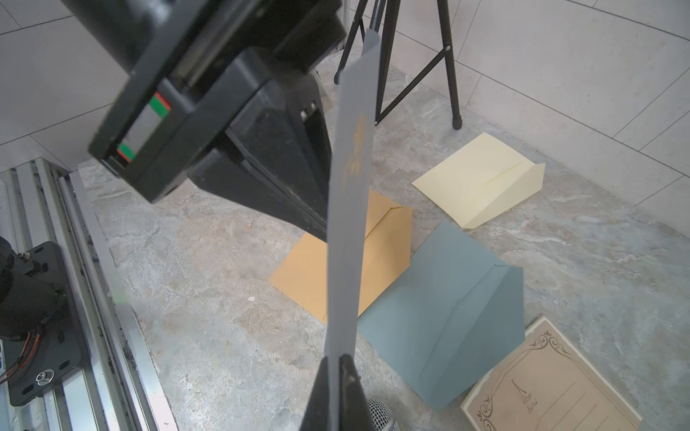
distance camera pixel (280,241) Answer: 37.5 cm
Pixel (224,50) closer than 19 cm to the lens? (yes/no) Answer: yes
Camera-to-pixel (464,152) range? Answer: 47.6 cm
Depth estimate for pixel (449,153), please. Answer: 47.4 cm
